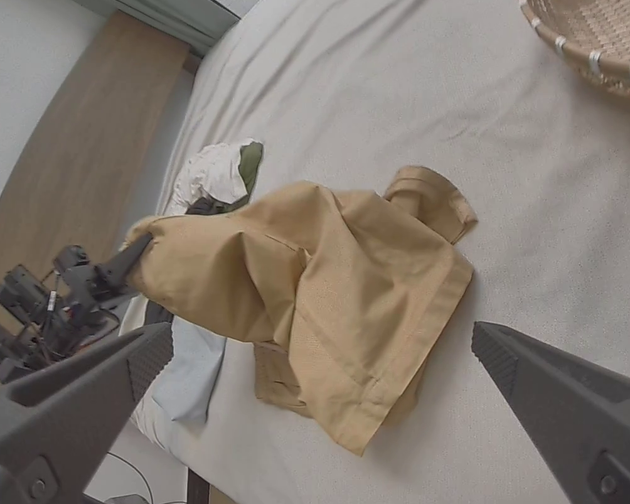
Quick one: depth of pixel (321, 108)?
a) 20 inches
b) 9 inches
a

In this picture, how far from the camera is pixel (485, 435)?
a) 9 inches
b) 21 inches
a

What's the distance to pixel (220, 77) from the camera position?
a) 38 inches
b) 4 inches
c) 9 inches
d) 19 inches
a

